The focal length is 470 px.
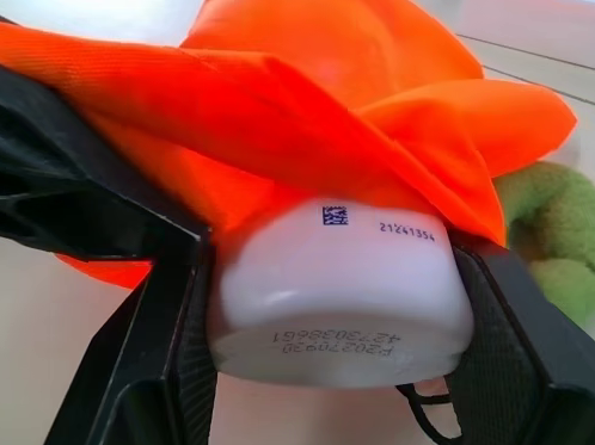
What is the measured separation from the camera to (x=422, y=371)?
0.082 metres

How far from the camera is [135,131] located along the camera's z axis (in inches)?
2.91

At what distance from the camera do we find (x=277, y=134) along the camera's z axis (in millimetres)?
73

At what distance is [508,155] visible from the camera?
4.26 inches

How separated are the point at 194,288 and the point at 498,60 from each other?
0.237 meters

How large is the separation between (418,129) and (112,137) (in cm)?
5.3

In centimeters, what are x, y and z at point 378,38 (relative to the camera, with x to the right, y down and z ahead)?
(2.2, -5.0, 12.7)

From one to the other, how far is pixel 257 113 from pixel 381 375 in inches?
1.91

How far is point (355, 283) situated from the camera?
0.069 m

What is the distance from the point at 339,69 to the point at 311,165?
0.158ft

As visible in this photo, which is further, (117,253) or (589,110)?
(589,110)

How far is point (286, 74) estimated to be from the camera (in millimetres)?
67

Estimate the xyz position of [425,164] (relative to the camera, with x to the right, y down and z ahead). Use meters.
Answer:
(0.023, -0.010, 0.085)

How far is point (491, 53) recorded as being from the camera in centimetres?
25.8

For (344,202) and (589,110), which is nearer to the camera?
(344,202)

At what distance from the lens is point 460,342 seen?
0.075m

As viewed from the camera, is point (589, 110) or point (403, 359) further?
point (589, 110)

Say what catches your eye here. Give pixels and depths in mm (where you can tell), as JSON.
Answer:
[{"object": "green ring", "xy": [560, 238]}, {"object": "white tube", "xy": [339, 303], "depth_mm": 68}]
